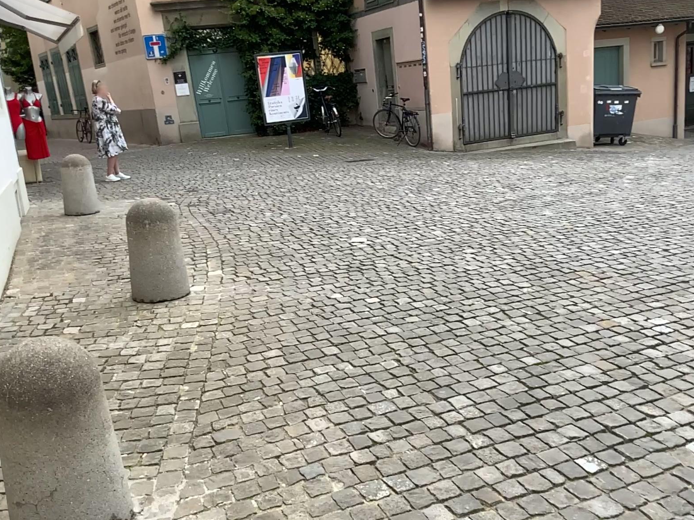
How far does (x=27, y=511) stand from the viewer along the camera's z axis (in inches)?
91.4

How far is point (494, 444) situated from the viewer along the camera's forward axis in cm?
285

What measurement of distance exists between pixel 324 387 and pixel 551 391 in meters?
1.08

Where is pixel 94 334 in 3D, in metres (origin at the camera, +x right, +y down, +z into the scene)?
(-1.55, 0.46, 4.37)

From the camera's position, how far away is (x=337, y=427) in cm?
305

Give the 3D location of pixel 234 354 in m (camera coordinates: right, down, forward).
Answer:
(-0.62, 0.52, 3.93)

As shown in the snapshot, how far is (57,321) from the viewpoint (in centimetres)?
469

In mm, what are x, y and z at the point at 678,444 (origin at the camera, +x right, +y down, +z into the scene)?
(1321, 736, 2784)

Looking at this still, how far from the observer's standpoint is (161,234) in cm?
488

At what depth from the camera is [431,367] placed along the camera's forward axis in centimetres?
362

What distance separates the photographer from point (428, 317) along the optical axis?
4353 millimetres

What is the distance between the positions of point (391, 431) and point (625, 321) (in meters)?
1.90

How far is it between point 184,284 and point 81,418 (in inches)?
104

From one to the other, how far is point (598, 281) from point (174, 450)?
3.24m

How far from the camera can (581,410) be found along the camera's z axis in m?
3.09

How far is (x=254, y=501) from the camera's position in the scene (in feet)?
8.36
